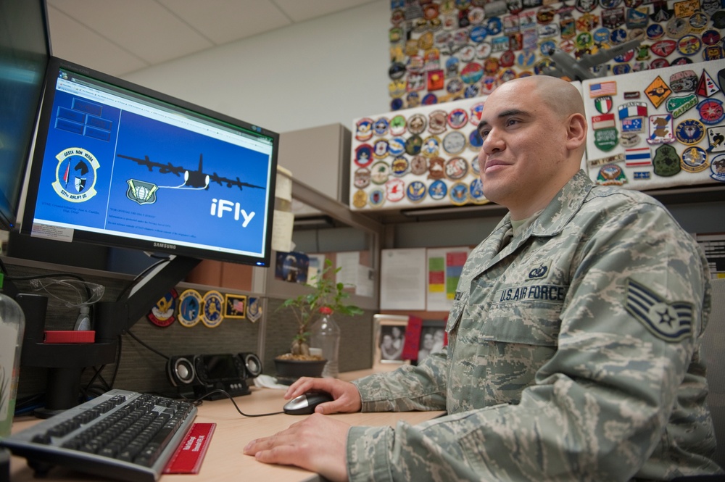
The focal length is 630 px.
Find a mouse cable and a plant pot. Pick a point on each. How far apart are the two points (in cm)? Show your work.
Mouse cable: pixel (232, 399), depth ≈ 119.8 cm
Plant pot: pixel (298, 369), depth ≈ 149.9 cm
Difference in the image plane ≈ 9.4 cm
Depth difference = 149.9 - 119.8 = 30.1 cm
Total distance = sqrt(difference in the image plane^2 + depth difference^2) = sqrt(9.4^2 + 30.1^2) = 31.5 cm
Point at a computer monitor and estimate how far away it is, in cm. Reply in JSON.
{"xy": [140, 196], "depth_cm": 118.6}
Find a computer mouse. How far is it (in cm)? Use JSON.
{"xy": [306, 403], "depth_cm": 120.0}
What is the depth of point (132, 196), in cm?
117.5
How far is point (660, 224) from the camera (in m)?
0.93
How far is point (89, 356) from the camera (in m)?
1.05
